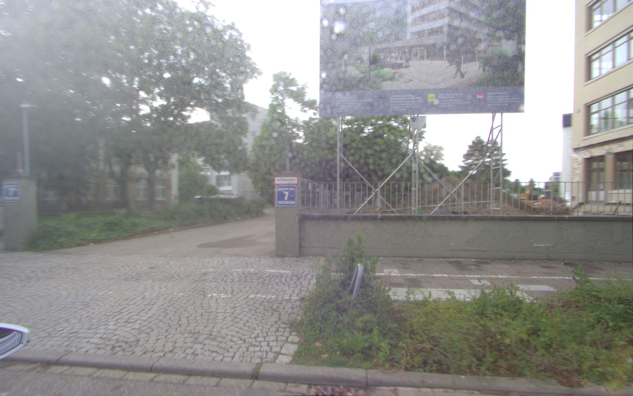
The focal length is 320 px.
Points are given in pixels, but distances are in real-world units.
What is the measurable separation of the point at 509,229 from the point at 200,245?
326 inches

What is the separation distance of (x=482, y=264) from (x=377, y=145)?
26948 mm

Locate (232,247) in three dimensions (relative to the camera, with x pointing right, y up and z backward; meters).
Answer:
(-2.41, -1.20, -9.22)

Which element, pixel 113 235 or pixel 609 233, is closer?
pixel 609 233

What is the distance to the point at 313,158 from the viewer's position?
38.9 metres

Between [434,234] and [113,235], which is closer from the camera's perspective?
[434,234]

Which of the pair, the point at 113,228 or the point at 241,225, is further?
the point at 241,225

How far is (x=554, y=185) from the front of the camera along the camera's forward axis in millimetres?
7333

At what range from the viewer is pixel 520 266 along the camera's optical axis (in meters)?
6.87

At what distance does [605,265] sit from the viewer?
270 inches

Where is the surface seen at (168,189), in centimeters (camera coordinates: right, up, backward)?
(-1708, 162, -3738)

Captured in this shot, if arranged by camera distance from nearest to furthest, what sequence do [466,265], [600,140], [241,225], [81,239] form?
[466,265]
[81,239]
[241,225]
[600,140]

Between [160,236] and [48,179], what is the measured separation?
10517 millimetres

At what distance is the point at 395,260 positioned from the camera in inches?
291

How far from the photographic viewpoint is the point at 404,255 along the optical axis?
7.64m

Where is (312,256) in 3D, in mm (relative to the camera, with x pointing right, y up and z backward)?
(-115, -1219, -7841)

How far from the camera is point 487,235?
7414 mm

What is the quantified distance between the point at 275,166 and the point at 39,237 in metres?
26.7

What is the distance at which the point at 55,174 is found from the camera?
17.3 meters

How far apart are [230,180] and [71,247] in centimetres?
6092

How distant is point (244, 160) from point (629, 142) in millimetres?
26097

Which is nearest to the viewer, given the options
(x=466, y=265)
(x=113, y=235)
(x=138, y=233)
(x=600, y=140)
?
(x=466, y=265)

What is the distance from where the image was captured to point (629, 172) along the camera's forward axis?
22132 mm
